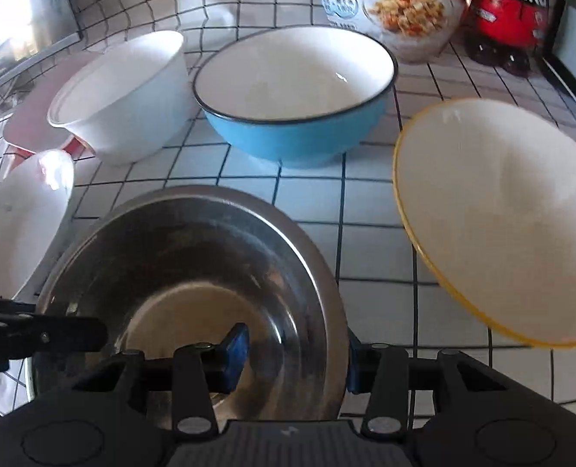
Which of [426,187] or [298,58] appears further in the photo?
[298,58]

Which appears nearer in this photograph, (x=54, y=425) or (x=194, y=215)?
(x=54, y=425)

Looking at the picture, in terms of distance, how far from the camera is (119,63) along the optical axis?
28.0 cm

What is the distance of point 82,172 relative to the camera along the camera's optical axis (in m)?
0.291

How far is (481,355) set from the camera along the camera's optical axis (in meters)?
0.165

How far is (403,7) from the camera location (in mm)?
262

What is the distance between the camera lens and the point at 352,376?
90mm

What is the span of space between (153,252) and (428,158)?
0.499ft

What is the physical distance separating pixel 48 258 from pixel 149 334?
10.0cm

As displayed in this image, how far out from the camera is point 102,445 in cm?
4.2

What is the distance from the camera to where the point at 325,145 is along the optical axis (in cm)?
18.6

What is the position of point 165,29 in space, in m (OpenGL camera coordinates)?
(-0.177, 0.299, -0.375)

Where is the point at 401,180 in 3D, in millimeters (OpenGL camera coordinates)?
(54, 25, -144)

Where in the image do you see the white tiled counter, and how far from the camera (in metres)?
(371, 205), 0.230 metres

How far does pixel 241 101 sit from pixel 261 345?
0.177 meters

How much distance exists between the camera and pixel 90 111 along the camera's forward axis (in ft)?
0.886

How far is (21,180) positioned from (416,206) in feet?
1.195

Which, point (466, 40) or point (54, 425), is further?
point (466, 40)

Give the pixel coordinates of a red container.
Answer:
[509,11]
